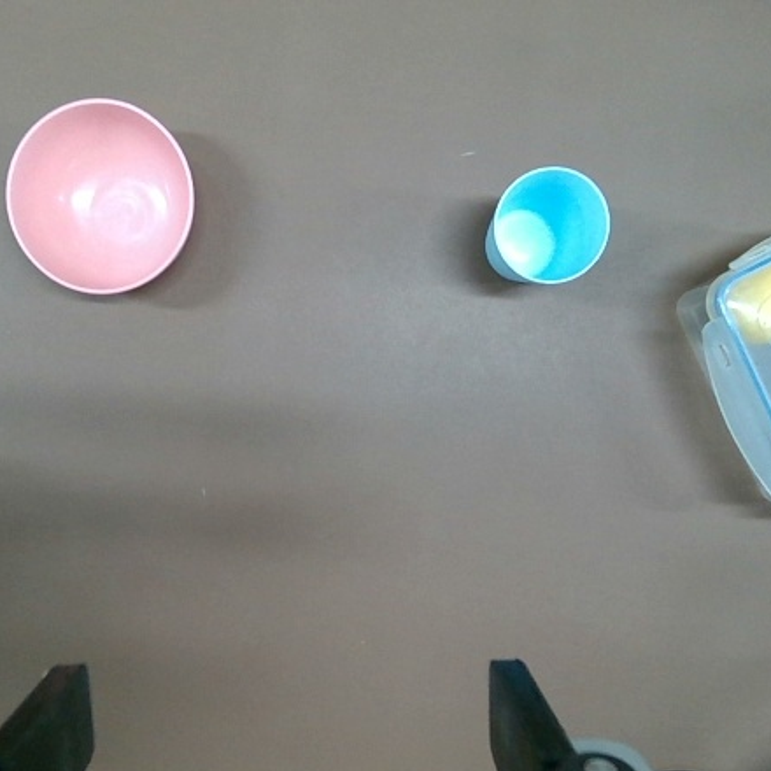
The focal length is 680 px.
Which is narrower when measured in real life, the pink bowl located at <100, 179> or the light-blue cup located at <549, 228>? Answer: light-blue cup
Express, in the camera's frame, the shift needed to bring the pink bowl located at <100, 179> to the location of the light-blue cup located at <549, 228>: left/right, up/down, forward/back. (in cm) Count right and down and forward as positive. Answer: (+34.1, +3.6, +0.5)
